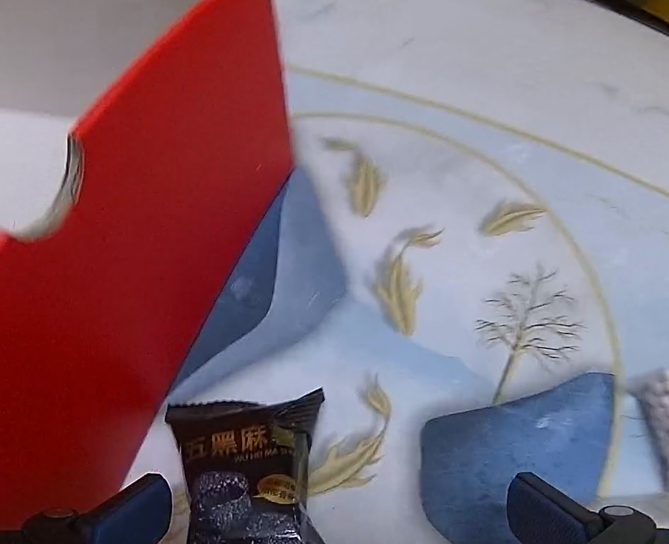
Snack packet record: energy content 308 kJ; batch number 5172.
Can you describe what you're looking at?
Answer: I see a black snack packet with Chinese writing and a large red box-like object on a surface decorated with golden fish, a bare tree and blue shapes, with my gripper's fingertips at the bottom edge.
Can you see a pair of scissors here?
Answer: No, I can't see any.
Which lies at a shorter distance from the camera: the surface at <217, 189> or the surface at <426, 281>?
Answer: surface at <217, 189>
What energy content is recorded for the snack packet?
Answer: 308 kJ.
Out of the red box at pixel <77, 305> and the surface at <306, 257>, which is closer in?
Answer: red box at pixel <77, 305>
what is the distance from camera to the surface at <274, 120> minus the distance to the surface at <102, 151>
I need it in cm. Leave out the unit.
Answer: 8.5
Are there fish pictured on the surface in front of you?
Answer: Yes, golden fish.
How far away does the black snack packet at pixel <252, 504> sit from the point where this was shot? I need it in cm. Leave out the unit.
Answer: 13.8
